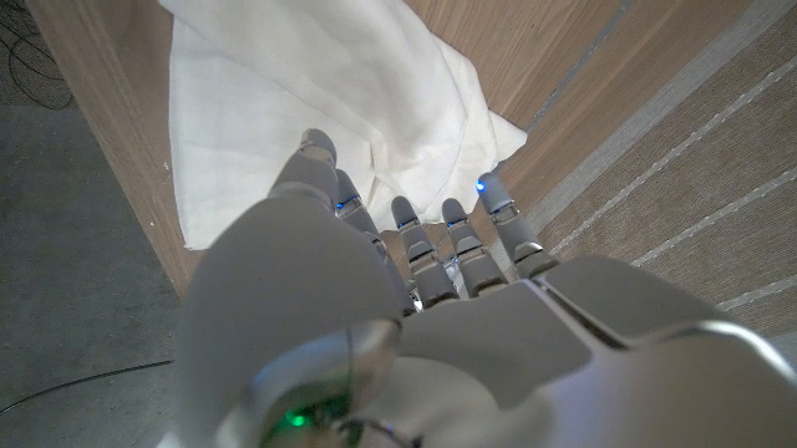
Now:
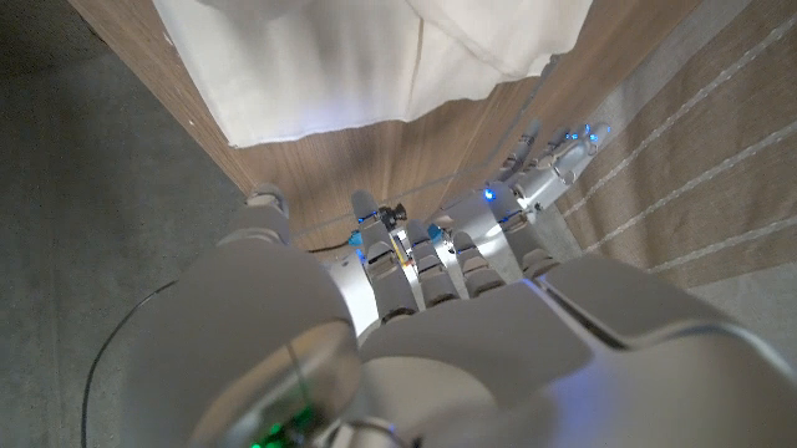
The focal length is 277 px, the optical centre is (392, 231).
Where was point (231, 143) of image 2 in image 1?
[186, 245]
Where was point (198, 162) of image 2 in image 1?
[102, 234]
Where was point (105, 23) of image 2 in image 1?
[115, 149]
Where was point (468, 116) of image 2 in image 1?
[399, 242]
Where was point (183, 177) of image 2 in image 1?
[75, 249]
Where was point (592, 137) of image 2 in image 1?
hidden
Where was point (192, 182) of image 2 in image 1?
[85, 256]
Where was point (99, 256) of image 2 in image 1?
out of view
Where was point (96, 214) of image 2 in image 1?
out of view
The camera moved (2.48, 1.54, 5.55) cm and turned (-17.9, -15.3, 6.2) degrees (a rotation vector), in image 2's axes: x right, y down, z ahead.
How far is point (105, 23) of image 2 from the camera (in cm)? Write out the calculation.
Match in image 1: (115, 149)
Lens distortion: small, but non-square pixels can throw off triangulation
Depth: about 17.5 cm
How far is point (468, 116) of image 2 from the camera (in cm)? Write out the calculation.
Match in image 1: (399, 242)
Lens distortion: small, but non-square pixels can throw off triangulation
Depth: about 43.9 cm
